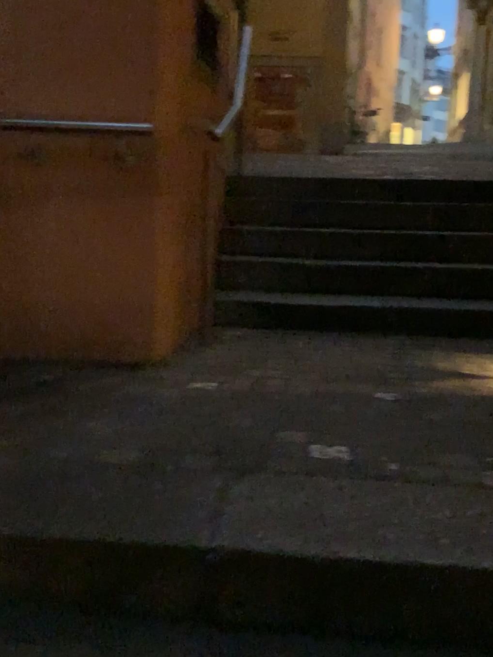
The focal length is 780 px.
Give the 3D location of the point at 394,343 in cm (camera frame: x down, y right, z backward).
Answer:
(7, 64, -333)

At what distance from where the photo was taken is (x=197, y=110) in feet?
11.2

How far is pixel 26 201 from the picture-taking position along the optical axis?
2722mm

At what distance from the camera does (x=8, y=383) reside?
2516 millimetres

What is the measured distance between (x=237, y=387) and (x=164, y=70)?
117 centimetres

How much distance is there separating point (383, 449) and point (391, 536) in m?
0.50

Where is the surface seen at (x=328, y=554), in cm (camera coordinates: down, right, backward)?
(42, 15, -143)

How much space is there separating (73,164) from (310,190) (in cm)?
245

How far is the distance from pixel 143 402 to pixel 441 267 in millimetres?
2116

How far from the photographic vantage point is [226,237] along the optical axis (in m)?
4.19

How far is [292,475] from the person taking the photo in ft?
5.89

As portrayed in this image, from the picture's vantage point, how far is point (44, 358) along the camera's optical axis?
2.81 meters

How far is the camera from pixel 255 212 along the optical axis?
4583 millimetres

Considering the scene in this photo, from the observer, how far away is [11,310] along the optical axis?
9.12 feet

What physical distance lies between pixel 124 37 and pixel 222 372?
1200 mm

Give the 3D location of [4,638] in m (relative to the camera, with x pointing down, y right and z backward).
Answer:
(0.56, -0.43, -1.39)

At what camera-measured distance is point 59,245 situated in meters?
2.75

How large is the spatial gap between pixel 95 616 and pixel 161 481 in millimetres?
351
